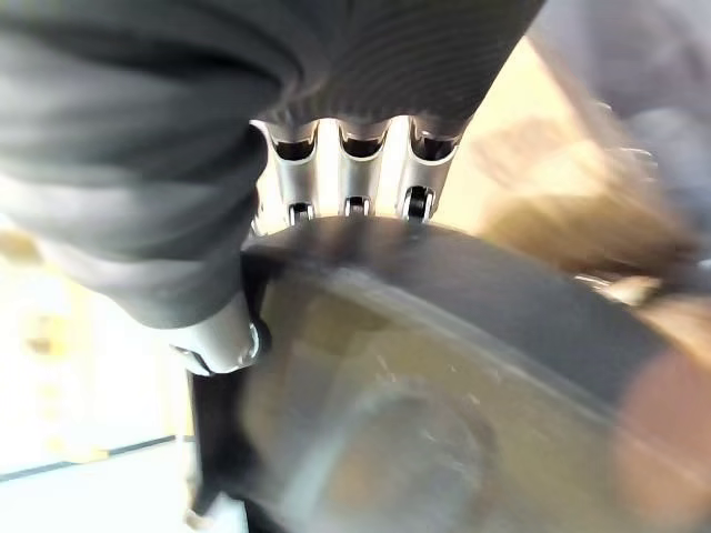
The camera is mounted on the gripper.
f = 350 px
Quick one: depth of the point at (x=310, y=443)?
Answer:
Estimated at 19.0 centimetres.
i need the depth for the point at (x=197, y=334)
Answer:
8.8 centimetres or so.
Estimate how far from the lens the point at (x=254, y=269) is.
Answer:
It's 10.3 centimetres away.
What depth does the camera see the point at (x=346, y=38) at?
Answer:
It's 5.6 centimetres away.
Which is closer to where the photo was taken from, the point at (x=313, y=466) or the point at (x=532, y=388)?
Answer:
I'd say the point at (x=532, y=388).
